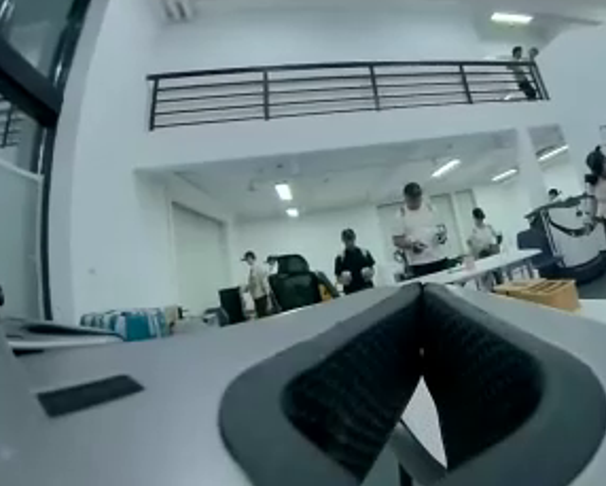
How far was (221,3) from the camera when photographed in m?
4.14

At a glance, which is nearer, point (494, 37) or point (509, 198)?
point (494, 37)

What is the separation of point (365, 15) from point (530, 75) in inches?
125.70

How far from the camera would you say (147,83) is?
14.052ft

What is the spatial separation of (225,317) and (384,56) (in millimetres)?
4842

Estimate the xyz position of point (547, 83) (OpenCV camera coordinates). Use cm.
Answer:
(391.6, -244.0, 371.0)

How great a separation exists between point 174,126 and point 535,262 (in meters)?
4.84

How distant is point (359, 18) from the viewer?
4266 millimetres

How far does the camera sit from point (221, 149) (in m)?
4.04

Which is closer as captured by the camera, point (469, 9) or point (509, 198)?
point (469, 9)

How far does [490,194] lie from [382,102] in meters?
5.48

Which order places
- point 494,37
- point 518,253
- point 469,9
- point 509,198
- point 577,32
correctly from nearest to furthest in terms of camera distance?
point 518,253, point 577,32, point 469,9, point 494,37, point 509,198

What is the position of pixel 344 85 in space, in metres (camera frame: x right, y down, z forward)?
(0.484, -2.176, 4.183)

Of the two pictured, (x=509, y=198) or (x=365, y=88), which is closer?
(x=365, y=88)

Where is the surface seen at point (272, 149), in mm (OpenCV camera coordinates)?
(-414, -1119, 4012)

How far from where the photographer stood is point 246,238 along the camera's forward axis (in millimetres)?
8720

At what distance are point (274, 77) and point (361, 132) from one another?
4.906 feet

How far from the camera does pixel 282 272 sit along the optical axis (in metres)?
2.82

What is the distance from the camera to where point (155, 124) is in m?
4.33

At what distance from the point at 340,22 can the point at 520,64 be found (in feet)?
10.70

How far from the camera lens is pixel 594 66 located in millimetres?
2664

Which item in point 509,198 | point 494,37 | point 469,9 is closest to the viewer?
point 469,9

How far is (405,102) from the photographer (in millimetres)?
4163
